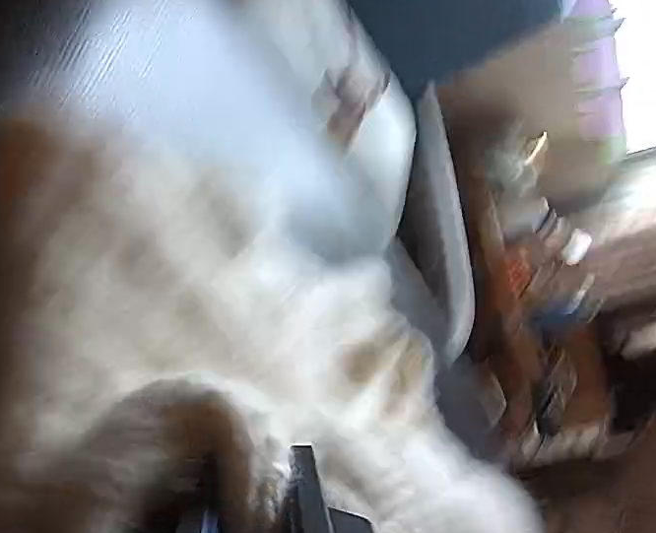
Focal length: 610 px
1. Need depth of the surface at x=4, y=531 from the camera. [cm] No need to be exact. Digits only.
8
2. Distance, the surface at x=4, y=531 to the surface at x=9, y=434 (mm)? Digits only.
17
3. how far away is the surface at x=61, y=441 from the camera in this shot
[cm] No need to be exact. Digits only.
9
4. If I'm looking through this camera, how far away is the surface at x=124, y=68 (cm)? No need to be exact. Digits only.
20
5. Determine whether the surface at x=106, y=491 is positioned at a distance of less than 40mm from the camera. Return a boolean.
false
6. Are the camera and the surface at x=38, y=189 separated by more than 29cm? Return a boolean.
false
